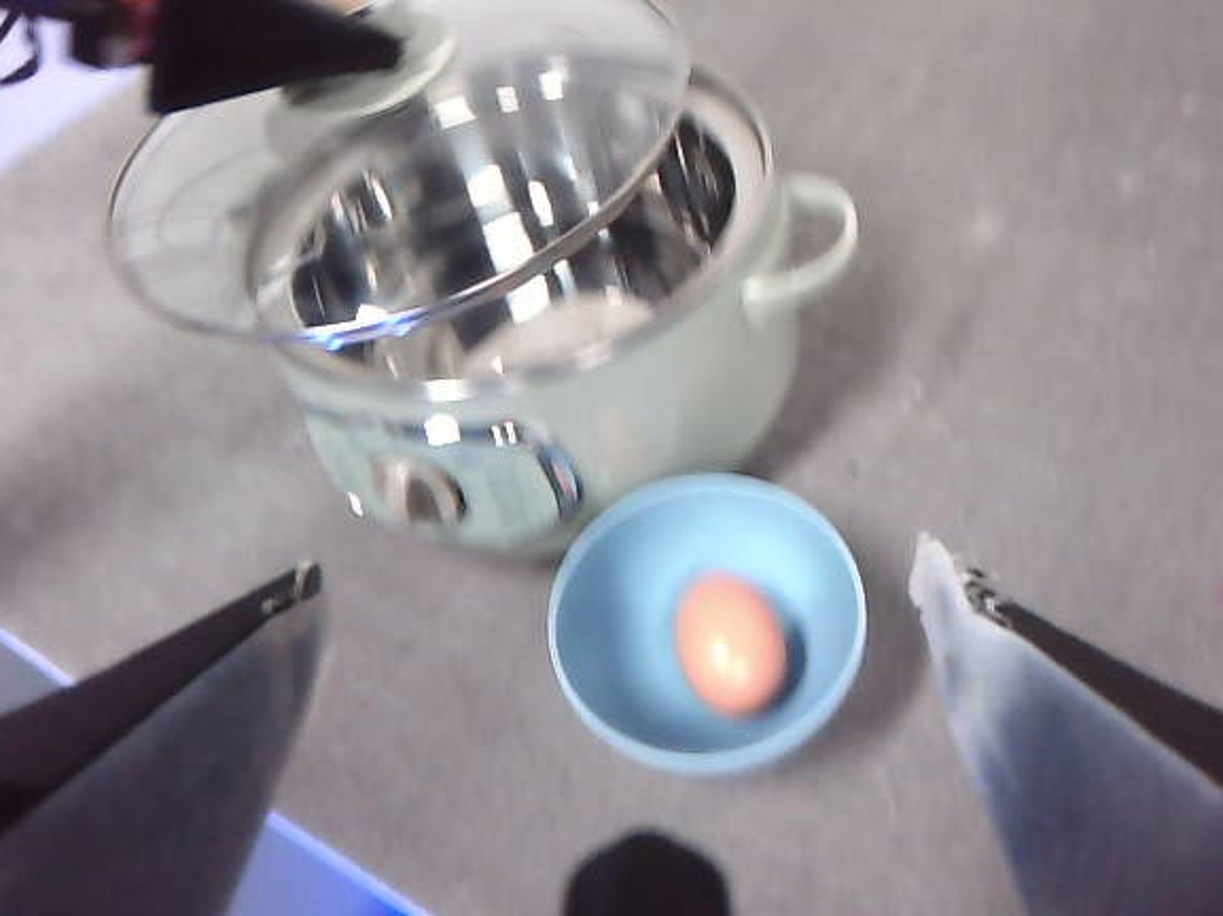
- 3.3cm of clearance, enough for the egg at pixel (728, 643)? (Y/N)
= N
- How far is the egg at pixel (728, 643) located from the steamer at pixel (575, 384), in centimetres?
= 11.6
